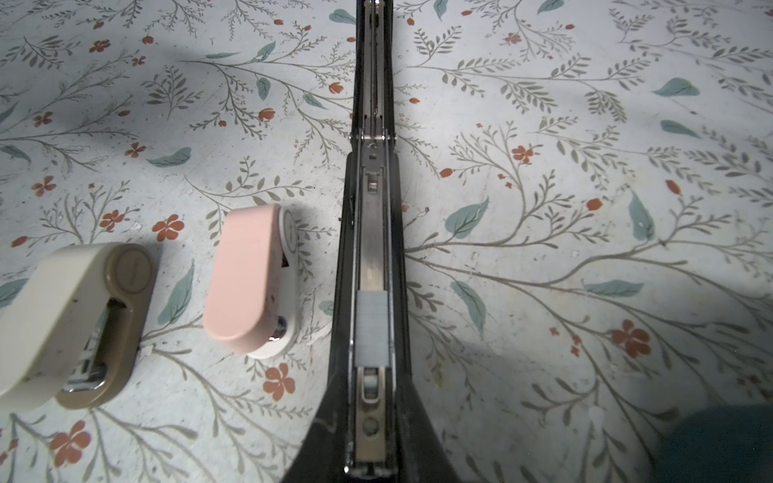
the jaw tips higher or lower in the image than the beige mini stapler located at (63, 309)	Lower
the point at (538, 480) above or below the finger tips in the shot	Below
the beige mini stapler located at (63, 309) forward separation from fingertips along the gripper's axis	0.8 in
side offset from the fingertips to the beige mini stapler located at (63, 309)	Left by 4.6 in
